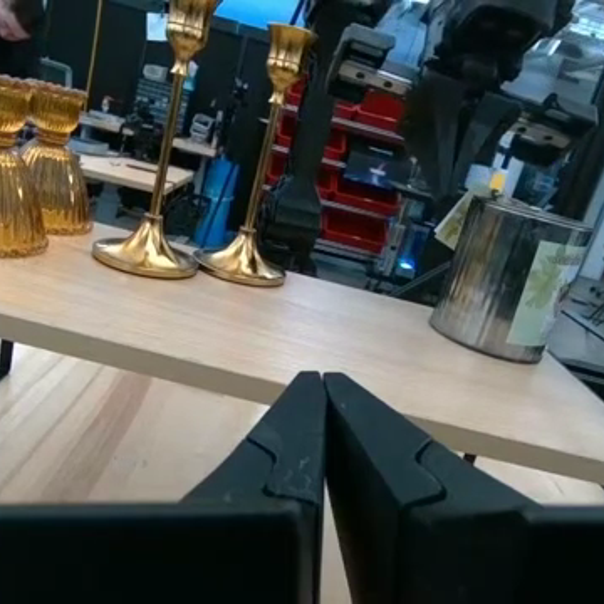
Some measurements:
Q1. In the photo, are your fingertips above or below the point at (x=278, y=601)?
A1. above

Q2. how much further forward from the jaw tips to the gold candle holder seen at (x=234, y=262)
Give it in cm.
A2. 25.9 centimeters

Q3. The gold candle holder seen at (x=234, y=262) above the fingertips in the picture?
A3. yes

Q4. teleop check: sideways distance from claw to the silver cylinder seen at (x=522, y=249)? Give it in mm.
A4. 137 millimeters to the right

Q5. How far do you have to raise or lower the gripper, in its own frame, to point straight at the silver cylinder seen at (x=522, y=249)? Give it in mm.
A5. 22 millimeters down

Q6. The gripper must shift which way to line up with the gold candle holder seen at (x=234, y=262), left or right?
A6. left

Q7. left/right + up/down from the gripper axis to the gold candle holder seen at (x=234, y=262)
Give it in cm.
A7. 3.9 centimeters to the left, then 4.2 centimeters down

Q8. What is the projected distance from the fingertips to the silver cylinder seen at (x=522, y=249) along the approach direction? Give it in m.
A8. 0.220 meters

